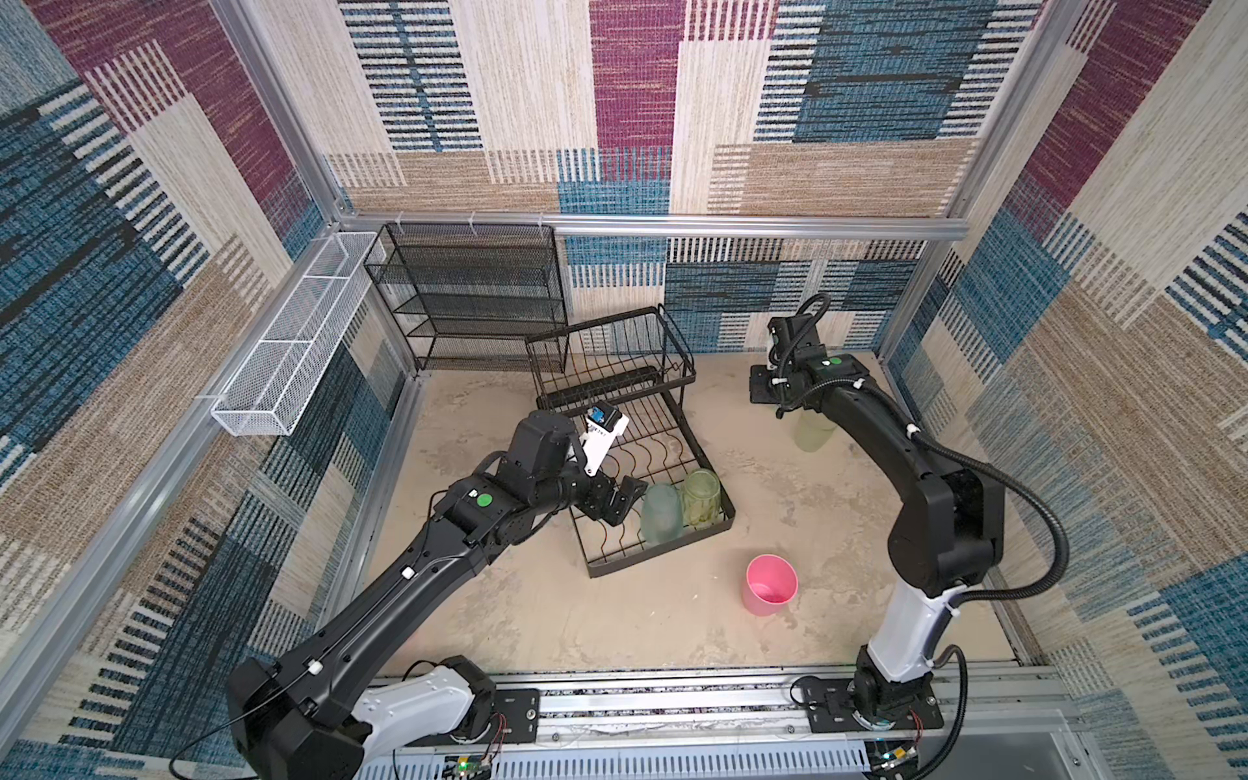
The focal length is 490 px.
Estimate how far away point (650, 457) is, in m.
1.023
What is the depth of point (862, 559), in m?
0.908
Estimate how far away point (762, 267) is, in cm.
109.7
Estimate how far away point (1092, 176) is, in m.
0.696
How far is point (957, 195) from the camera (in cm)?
94.5
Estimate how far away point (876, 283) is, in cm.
112.6
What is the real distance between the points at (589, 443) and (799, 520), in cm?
53.1
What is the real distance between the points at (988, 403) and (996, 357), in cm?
8.7
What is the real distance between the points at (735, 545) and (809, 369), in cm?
40.3
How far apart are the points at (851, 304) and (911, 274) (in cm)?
13.5
